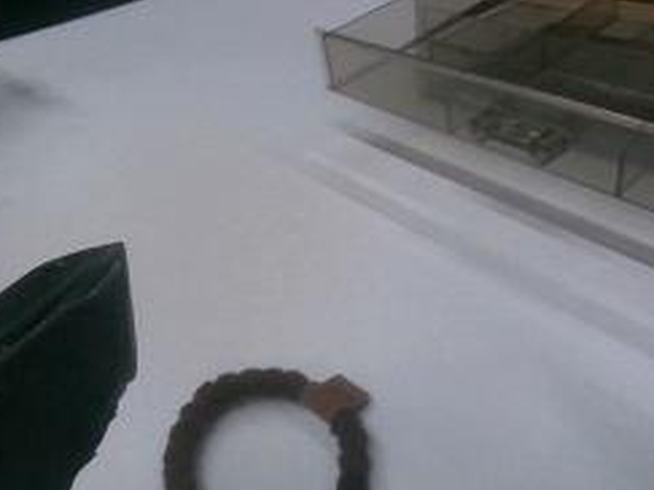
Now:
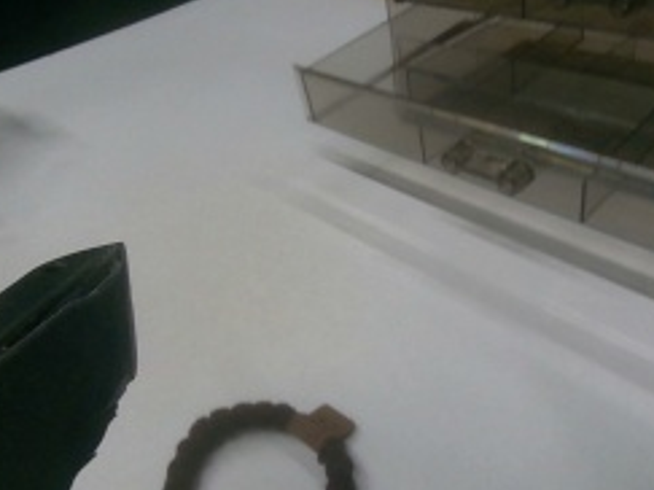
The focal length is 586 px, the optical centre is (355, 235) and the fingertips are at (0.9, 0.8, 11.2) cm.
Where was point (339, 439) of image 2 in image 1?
[353, 411]
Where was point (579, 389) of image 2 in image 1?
[606, 368]
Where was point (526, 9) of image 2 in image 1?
out of view
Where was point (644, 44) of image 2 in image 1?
out of view
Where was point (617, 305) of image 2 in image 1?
[647, 286]
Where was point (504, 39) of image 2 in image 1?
[530, 19]
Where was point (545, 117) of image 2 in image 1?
[578, 89]
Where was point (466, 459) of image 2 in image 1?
[487, 436]
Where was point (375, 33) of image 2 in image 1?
[402, 1]
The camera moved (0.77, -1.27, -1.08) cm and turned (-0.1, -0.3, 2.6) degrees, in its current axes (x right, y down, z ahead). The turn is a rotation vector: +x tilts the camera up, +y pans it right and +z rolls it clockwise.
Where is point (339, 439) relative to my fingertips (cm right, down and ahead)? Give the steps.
Match in image 1: (353, 411)
Lens distortion: small
Without the rotation = (353, 411) rotated by (0.1, 0.3, -2.6) degrees = (364, 410)
Parallax in y = 410 - 439 = -29 px
Pixels from centre = 410 - 235 = 175 px
Depth = (focal length * move down - pixels from centre * move ahead) / parallax = (586 * (-1.27) - 175 * (-1.08)) / (-29) = (-744.22 - (-189)) / (-29) = -555.22 / (-29) = 19.1 cm
Right of the camera = (x - centre x) * depth / focal length = (339 - 355) * 19.1 / 586 = -0.5 cm
Down from the camera = (y - centre y) * depth / focal length = (439 - 235) * 19.1 / 586 = 6.6 cm
From the fingertips = (right, down, depth) - fingertips = (-0.5, 6.6, 19.1) - (0.9, 0.8, 11.2) = (-1.4, 5.8, 7.9) cm
If I closed now, would that point be between the fingertips? no
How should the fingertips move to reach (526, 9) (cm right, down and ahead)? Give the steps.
Match in image 1: out of view, so can't triangulate
Depth by eye ≈ 25.5 cm
Right of the camera = (x - centre x) * depth / focal length = (526 - 355) * 25.5 / 586 = 7.4 cm
Down from the camera = (y - centre y) * depth / focal length = (9 - 235) * 25.5 / 586 = -9.8 cm
From the fingertips = (right, down, depth) - fingertips = (7.4, -9.8, 25.5) - (0.9, 0.8, 11.2) = (6.5, -10.6, 14.3) cm
If I closed now, would that point be between the fingertips? no
